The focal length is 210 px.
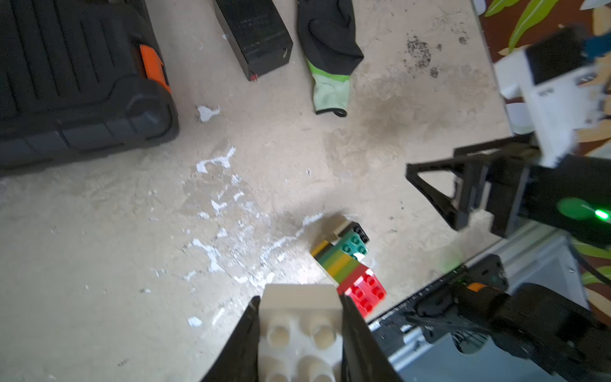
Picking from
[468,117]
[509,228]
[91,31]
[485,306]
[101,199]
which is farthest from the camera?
[468,117]

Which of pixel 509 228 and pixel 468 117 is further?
pixel 468 117

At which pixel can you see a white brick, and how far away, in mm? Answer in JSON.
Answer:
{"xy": [299, 334], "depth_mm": 75}

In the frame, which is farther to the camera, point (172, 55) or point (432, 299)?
point (432, 299)

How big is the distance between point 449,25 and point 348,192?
367 millimetres

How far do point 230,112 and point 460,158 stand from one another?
0.286 m

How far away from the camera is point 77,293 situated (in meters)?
0.267

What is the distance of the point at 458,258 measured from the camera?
40.1cm

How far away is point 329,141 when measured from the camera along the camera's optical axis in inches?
13.70

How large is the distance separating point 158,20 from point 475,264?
64.2 centimetres

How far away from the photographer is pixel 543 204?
172 millimetres

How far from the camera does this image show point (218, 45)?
1.027 ft

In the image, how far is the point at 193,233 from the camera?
0.980 feet

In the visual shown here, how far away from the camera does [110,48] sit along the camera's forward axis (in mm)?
215

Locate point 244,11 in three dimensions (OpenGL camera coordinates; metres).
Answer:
(-0.076, 0.212, -0.276)

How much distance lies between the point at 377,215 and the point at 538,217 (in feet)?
0.655

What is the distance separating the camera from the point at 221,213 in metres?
0.307

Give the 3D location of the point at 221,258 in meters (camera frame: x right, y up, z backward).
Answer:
(-0.116, -0.095, -0.306)
